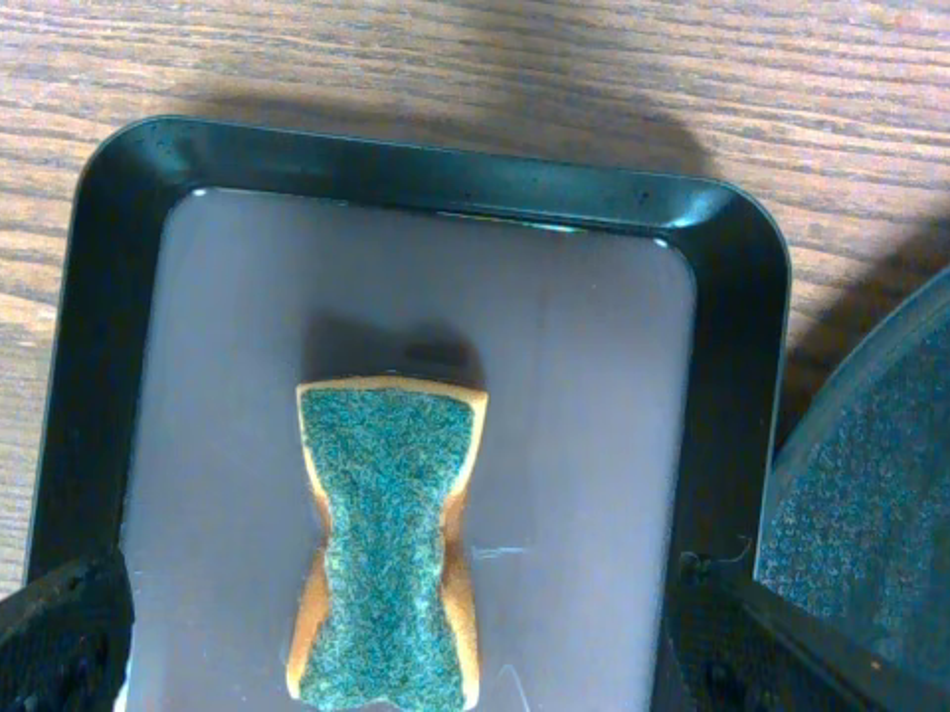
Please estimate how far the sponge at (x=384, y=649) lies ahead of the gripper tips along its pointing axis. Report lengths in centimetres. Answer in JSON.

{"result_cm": 4.7}

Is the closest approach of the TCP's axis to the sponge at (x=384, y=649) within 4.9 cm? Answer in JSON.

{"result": false}

